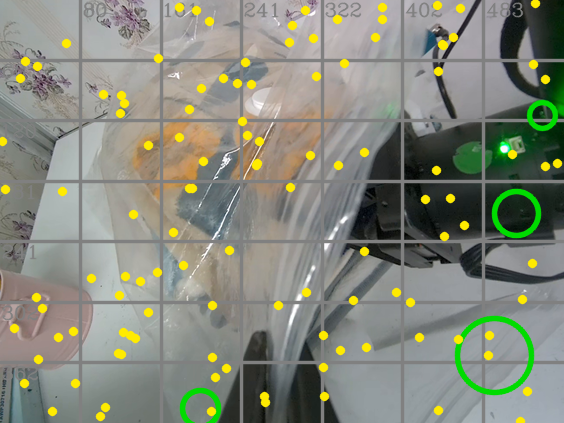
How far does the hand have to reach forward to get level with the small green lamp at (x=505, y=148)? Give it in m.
about 0.06 m
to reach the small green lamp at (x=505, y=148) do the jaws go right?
yes
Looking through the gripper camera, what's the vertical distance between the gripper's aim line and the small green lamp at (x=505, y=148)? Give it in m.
0.04 m up
